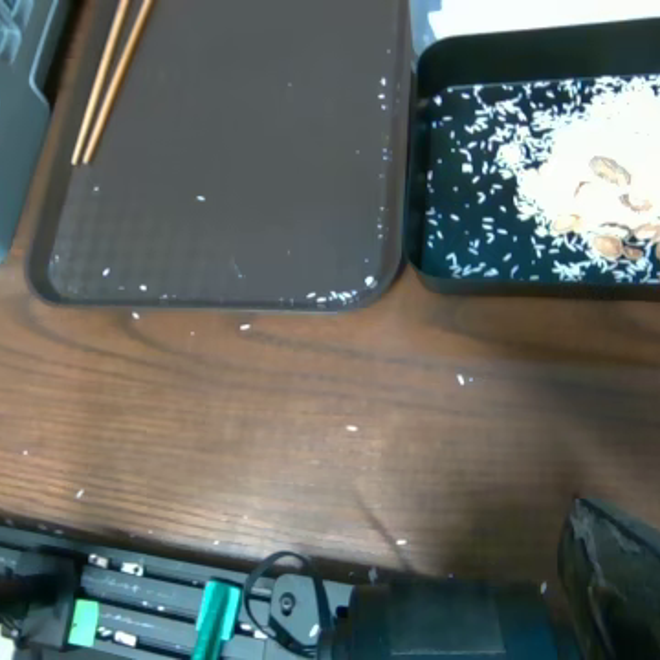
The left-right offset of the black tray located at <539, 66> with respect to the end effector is 19.4 cm to the right.
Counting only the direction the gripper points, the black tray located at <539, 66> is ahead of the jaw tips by 38.0 cm.
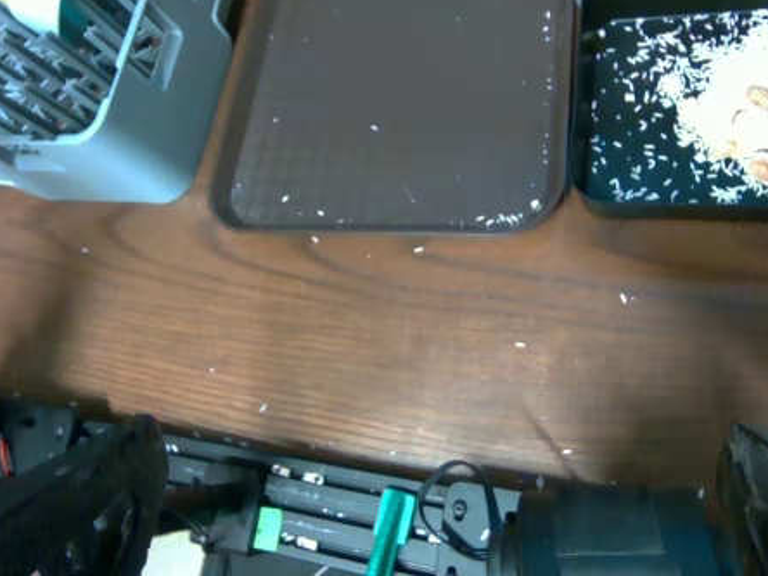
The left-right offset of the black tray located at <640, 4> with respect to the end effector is 15.2 cm to the right.
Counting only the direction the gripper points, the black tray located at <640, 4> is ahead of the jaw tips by 39.1 cm.
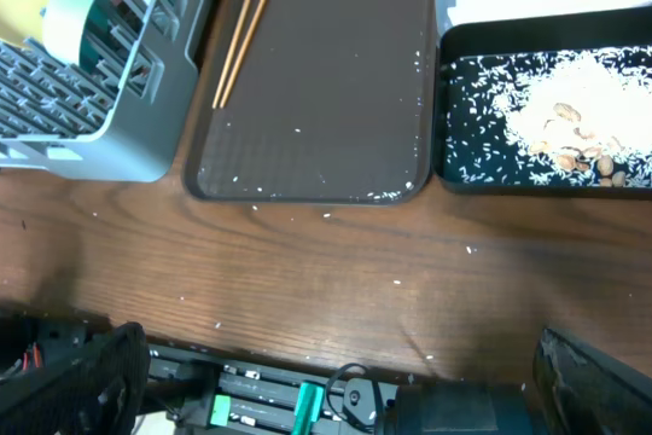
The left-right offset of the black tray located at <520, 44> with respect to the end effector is 19.4 cm to the right.
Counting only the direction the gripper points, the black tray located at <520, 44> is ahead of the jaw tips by 38.0 cm.
